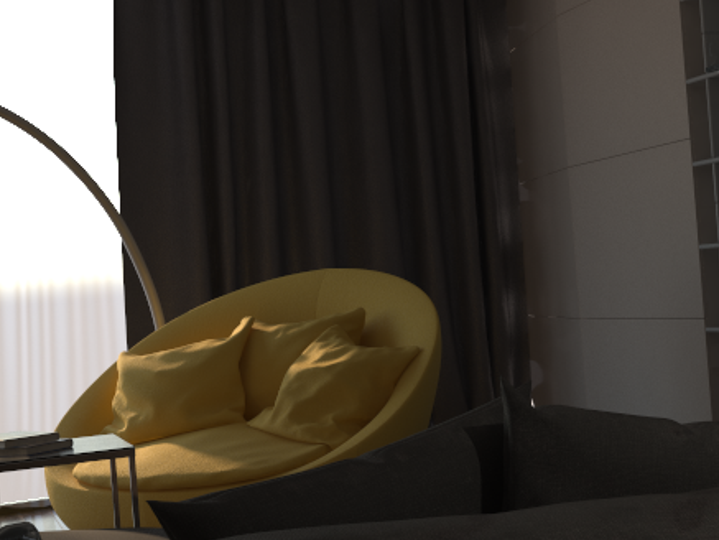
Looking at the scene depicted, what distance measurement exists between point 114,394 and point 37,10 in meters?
2.31

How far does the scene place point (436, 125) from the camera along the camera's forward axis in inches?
296

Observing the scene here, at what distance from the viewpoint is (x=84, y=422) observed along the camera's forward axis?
18.4 ft

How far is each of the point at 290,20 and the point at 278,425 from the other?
2757mm

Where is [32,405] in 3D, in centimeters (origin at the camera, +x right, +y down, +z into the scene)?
(-150, 63, 709)

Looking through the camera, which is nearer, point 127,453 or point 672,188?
point 127,453

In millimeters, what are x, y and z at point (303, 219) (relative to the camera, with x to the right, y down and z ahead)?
(-263, -246, 7225)

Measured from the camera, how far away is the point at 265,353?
543cm

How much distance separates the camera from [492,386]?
7.60m

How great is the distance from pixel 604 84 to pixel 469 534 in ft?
16.2

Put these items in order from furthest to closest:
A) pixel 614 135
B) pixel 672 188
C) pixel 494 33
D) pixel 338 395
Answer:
pixel 494 33, pixel 614 135, pixel 672 188, pixel 338 395

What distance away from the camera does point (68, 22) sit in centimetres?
722

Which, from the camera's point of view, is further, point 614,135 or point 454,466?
point 614,135

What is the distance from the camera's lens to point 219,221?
705cm

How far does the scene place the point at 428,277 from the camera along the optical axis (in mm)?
7440

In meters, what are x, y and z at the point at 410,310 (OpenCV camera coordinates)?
(0.19, 0.15, 5.34)

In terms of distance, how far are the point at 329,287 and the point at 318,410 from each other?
84cm

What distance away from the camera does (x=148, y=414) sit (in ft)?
17.6

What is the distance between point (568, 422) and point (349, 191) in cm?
575

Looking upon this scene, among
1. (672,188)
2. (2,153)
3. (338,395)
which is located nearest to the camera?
(338,395)

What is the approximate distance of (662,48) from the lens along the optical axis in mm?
5624

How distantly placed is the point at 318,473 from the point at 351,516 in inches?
2.7

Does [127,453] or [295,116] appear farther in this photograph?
[295,116]
